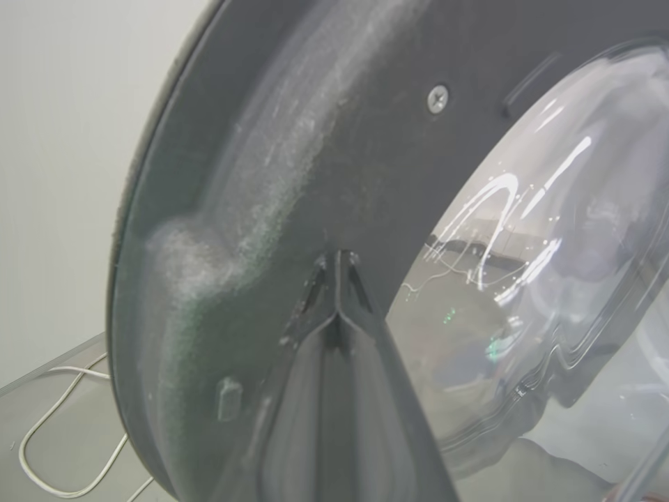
Is point (72, 401) farther from the camera than point (18, 473)?
Answer: yes
Estimate the camera's range to point (24, 431). I need it in millimeters.
Answer: about 676 mm
Give the 3D distance separating point (24, 480) and point (24, 431). I need it in millimeters.
Answer: about 120 mm
i need the depth for point (24, 480)
I need it in millimeters.
Answer: about 592 mm
i need the depth for point (21, 421)
I need it in millimeters.
Answer: about 697 mm
